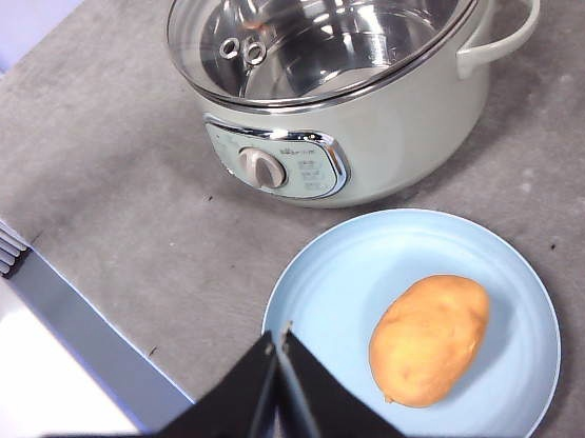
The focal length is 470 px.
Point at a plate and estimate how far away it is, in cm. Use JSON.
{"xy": [336, 289], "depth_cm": 38.1}
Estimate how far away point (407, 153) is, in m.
0.351
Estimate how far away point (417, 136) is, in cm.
34.2
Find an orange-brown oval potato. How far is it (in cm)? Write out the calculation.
Location: (425, 341)
Edges: (384, 396), (471, 280)
Span in pixels = √((471 - 384)² + (396 - 280)²) = 145 px
True span ≈ 9.2 cm
Depth = focal length · true span / span in pixels = 470 · 9.2 / 145 = 29.8 cm
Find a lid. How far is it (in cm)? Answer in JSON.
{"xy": [261, 53], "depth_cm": 44.0}
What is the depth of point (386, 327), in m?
0.306
